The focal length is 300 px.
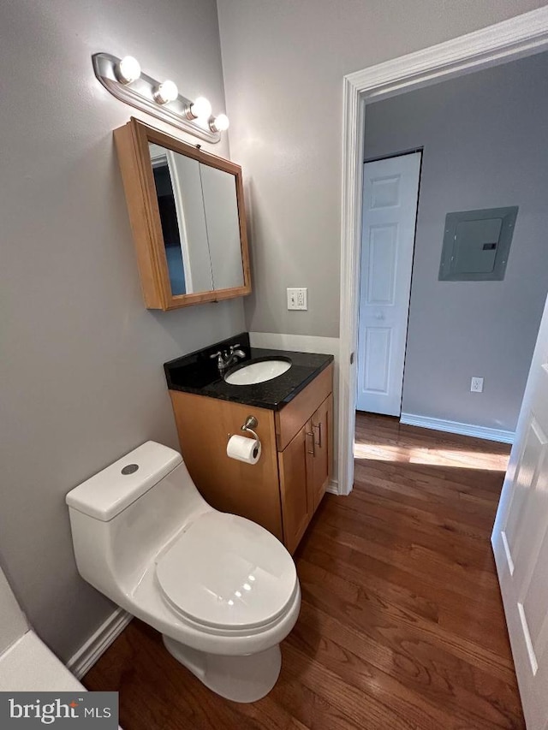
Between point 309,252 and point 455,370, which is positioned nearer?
point 309,252

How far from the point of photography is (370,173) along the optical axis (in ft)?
6.95

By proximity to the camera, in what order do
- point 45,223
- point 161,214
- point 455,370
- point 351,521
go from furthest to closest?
1. point 455,370
2. point 351,521
3. point 161,214
4. point 45,223

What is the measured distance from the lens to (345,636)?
112cm

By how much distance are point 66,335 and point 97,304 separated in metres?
0.14

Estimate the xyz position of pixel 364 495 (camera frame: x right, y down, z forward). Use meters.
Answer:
(0.54, 0.78, 1.79)

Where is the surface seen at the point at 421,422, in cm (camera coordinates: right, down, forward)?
(121, 47, 244)

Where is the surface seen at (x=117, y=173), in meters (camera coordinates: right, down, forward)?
(-0.53, -0.66, 1.02)

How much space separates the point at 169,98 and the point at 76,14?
301 millimetres

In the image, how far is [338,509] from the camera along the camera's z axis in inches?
66.7

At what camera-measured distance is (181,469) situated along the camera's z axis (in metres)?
1.13

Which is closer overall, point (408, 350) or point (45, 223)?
point (45, 223)

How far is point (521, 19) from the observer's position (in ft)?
2.97

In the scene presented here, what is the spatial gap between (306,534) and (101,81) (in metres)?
2.01

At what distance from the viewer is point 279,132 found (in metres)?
1.34

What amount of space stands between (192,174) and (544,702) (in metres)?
1.98

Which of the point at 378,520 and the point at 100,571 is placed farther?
the point at 378,520

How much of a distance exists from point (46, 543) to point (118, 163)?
4.15 feet

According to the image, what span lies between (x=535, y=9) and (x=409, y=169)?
44.8 inches

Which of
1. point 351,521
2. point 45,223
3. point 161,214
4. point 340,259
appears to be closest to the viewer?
point 45,223

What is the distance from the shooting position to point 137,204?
1024mm

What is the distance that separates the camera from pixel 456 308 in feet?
6.85

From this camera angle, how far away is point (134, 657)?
1104mm
